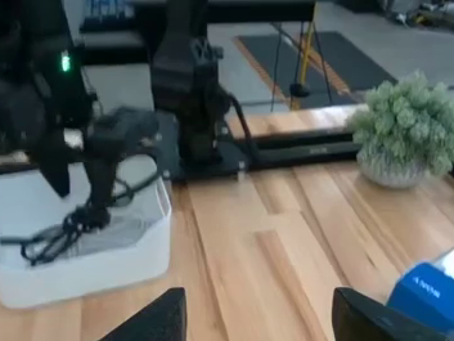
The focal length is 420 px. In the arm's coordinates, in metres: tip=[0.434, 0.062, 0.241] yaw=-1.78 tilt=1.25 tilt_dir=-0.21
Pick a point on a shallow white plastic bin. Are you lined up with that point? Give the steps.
Shallow white plastic bin: pixel (18, 207)
Where the gripper would land if it went straight down: below the image
Offset right in the image ~ -0.251 m
Offset up in the image ~ 0.312 m
Image right, in the arm's axes = (cos(yaw), sin(yaw)) = (cos(-1.78), sin(-1.78)) = (-0.208, -0.978)
Image up, in the arm's axes = (-sin(yaw), cos(yaw)) = (0.978, -0.208)
Move = offset right * image right + offset up * image up = -0.251 * (-0.208, -0.978) + 0.312 * (0.978, -0.208) = (0.357, 0.181) m
Target = tip + move = (0.434, 0.062) + (0.357, 0.181) = (0.791, 0.243) m
Distance to move = sqrt(0.357**2 + 0.181**2) = 0.400 m
Lined up (within 0.02 m)? 0.400 >= 0.02, so no
